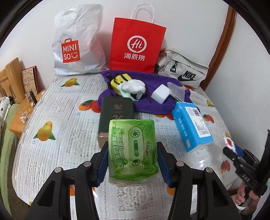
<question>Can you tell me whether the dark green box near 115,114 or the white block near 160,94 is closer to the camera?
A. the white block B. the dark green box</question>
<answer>B</answer>
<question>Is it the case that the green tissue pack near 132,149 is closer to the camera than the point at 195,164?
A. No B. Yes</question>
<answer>B</answer>
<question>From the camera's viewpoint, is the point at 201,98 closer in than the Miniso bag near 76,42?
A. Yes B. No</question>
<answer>B</answer>
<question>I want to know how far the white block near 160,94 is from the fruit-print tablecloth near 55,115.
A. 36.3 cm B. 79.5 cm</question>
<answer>A</answer>
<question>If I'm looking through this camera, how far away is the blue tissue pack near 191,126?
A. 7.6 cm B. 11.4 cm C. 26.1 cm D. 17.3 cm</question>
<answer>C</answer>
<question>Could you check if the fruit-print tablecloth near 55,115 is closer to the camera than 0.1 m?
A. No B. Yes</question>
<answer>A</answer>
